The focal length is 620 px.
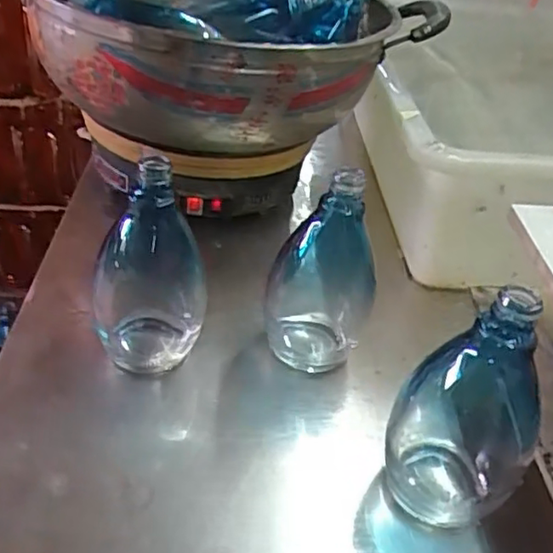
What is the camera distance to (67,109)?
3.657 feet

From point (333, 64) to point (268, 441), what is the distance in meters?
0.291

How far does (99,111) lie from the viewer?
0.491 m

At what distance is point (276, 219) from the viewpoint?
0.613 meters

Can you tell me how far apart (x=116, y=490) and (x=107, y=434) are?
4.4 cm

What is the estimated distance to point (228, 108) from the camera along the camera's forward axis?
18.31 inches

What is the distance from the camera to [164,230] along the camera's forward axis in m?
0.386

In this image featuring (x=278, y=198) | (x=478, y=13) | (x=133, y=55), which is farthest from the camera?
(x=478, y=13)

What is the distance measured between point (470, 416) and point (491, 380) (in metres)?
0.030

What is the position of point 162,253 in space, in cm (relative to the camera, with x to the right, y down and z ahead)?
(-7.5, -1.6, 40.6)

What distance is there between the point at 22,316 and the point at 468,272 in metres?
0.369

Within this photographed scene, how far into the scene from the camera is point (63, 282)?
473 millimetres

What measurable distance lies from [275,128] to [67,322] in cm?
22.2

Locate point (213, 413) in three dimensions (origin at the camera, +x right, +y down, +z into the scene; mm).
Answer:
(-41, 89, 402)

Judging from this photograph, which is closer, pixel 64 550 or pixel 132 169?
pixel 64 550

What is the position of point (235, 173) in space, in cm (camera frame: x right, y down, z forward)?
(-3.7, -9.3, 55.4)

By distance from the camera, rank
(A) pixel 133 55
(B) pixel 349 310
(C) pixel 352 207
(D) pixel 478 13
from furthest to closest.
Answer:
(D) pixel 478 13, (B) pixel 349 310, (A) pixel 133 55, (C) pixel 352 207

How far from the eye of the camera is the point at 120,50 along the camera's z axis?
441mm

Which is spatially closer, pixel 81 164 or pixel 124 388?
pixel 124 388

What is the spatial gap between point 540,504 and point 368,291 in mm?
187

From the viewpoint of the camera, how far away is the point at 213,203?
1.805 feet

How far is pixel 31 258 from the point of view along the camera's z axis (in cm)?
127.7

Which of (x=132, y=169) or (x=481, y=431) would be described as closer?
(x=481, y=431)
